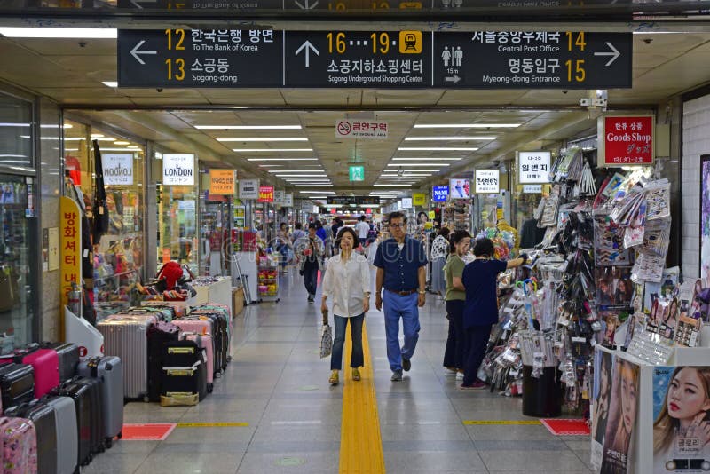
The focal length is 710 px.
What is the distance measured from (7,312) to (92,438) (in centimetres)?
248

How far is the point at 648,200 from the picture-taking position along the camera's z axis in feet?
19.0

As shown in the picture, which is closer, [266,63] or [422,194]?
[266,63]

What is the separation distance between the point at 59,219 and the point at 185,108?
1.86 m

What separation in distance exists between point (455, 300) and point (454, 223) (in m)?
11.6

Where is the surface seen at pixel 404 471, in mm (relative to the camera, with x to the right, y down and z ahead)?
(338, 1613, 4859)

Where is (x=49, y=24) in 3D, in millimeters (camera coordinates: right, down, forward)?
(-1974, -1373, 4566)

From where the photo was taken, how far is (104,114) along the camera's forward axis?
9.12 m

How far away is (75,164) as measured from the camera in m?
8.71

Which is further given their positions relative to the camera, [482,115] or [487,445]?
[482,115]

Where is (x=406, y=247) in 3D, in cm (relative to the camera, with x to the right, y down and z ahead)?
(54, 11, 755)

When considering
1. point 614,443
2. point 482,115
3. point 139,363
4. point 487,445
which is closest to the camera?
point 614,443

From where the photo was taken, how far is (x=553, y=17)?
4691 mm

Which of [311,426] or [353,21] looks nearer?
[353,21]

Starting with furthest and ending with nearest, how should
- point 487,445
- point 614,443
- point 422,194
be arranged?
point 422,194 → point 487,445 → point 614,443

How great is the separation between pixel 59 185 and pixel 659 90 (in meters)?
6.69

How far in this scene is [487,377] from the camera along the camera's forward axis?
745 cm

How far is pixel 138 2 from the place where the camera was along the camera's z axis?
14.8 feet

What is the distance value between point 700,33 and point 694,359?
2623 mm

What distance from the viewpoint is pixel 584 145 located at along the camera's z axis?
11.9 metres

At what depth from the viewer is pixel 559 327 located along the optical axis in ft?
20.3

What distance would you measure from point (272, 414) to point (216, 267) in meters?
10.2

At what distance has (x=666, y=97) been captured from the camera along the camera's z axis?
8141mm
